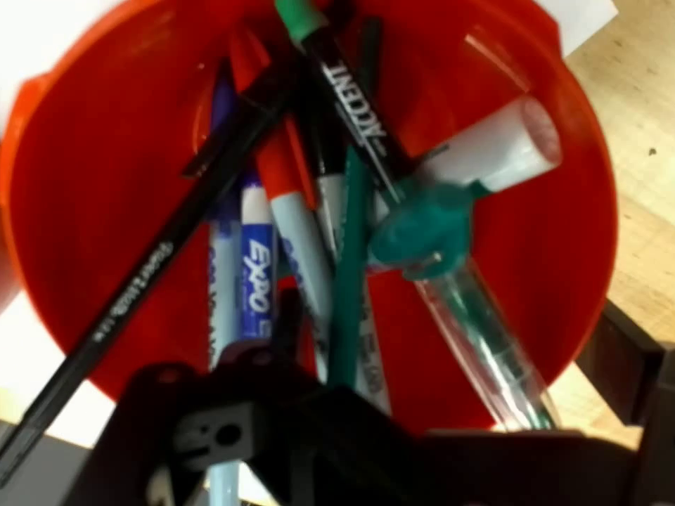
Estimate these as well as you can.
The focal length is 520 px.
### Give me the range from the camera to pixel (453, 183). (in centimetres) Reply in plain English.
Pixel (453, 183) appears at a camera distance of 11.8cm.

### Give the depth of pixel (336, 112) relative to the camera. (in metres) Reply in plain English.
The range from the camera to pixel (336, 112) is 0.130m.

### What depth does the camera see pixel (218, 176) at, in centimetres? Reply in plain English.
Pixel (218, 176) appears at a camera distance of 13.3cm.

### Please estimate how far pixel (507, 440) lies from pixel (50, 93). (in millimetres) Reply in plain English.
The estimated distance from pixel (50, 93) to pixel (507, 440) is 117mm.

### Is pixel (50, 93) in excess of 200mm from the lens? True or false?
false

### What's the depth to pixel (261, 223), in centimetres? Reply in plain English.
Pixel (261, 223) sits 14.2cm from the camera.

